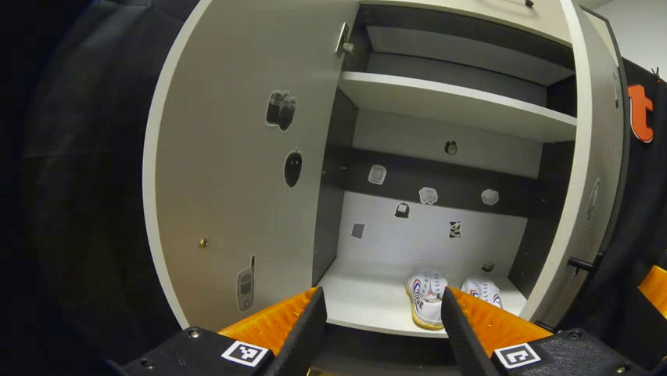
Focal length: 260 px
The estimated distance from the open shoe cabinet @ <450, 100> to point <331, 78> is 20.4 centimetres.
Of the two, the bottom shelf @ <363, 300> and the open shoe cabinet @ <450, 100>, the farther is the bottom shelf.
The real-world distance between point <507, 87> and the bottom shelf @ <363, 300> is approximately 67.2 centimetres.
